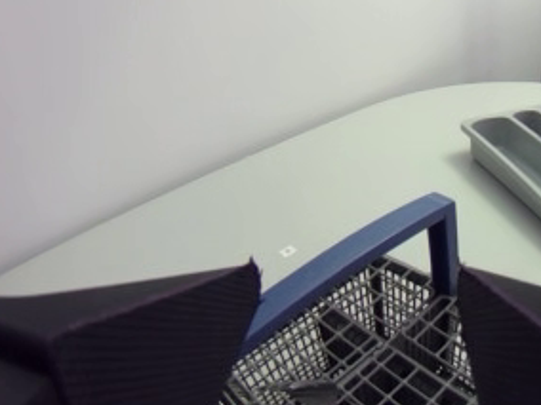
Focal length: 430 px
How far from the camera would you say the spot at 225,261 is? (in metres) Roughly 0.554 metres.
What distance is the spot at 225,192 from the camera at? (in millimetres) 687 millimetres or so.
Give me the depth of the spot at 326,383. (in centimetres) About 19.4 centimetres.
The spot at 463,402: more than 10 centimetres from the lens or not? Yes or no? Yes
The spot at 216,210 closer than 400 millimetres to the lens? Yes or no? No
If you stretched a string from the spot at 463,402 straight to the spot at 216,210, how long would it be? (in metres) 0.487 metres
